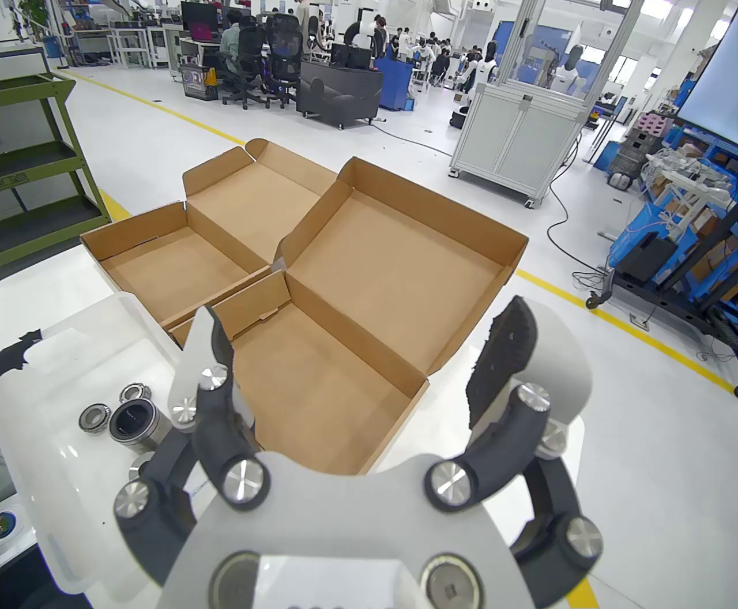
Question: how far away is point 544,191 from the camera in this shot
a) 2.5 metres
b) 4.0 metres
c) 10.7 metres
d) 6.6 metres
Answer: a

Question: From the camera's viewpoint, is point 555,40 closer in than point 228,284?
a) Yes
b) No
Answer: b

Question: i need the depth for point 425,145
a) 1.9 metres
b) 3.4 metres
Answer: b

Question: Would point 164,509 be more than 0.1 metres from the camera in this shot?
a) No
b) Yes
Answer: a

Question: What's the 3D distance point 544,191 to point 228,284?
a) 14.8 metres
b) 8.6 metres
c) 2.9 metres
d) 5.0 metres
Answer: c

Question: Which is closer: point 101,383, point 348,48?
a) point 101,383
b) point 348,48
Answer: a

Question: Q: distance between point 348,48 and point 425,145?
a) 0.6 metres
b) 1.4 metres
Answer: b

